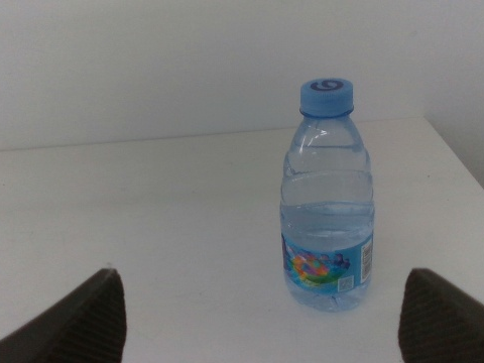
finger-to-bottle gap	6.8 inches.
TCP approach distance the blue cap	6.1 inches.
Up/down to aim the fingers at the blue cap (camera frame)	Up.
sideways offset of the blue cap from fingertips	1.6 inches right.
